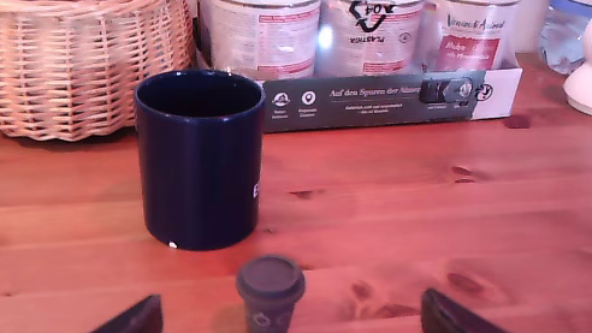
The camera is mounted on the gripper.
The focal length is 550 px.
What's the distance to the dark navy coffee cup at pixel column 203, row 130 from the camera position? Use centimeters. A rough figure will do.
31
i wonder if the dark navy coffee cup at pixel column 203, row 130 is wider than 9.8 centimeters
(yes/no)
no
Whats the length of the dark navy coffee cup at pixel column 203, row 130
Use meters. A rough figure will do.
0.12
